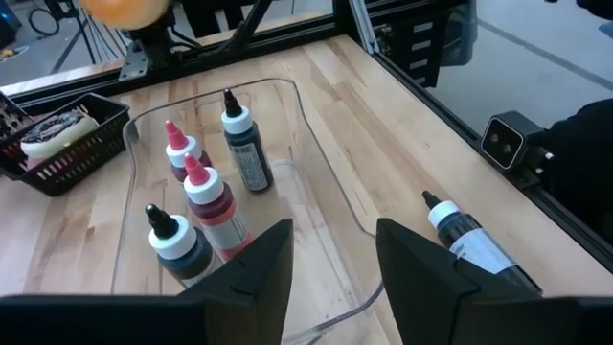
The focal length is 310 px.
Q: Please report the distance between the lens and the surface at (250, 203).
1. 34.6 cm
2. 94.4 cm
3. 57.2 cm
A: 1
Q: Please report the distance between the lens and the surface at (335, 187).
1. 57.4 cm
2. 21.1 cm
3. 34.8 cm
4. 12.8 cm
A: 3
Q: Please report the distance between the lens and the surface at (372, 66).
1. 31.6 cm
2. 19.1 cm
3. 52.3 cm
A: 3
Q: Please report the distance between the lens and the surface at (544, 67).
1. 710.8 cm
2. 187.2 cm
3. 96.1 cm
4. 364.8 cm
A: 2
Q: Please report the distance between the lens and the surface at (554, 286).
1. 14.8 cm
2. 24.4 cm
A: 2
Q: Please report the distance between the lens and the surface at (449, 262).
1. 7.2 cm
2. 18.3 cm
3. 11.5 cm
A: 1
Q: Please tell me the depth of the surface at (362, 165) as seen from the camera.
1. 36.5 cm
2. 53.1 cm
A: 1
